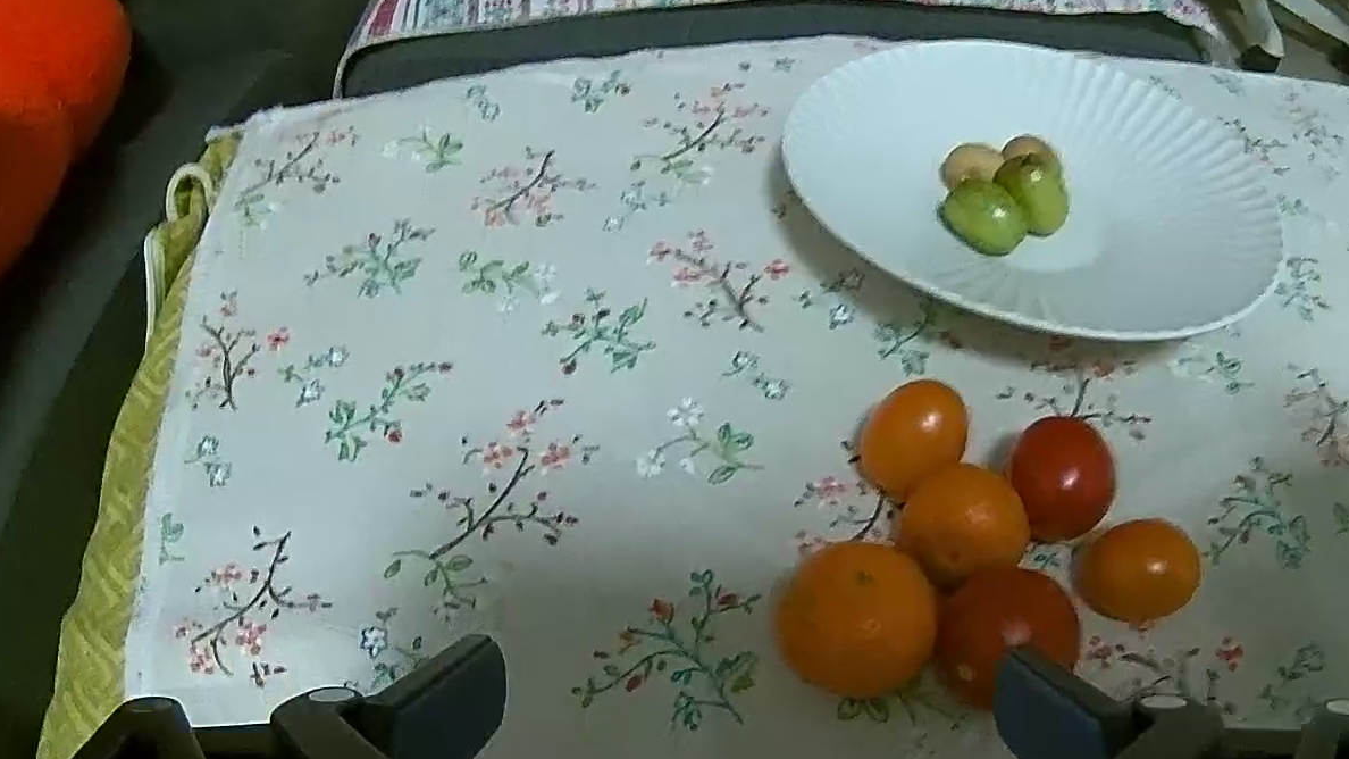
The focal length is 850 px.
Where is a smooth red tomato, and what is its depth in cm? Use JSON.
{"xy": [1061, 470], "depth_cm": 23.7}
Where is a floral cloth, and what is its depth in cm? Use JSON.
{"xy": [531, 363], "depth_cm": 29.8}
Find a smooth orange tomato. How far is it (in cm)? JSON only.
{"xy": [1144, 568], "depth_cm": 22.5}
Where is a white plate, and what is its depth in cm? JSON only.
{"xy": [1169, 244], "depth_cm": 31.7}
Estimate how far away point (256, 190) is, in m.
0.330
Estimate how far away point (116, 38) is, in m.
0.317
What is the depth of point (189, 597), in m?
0.233
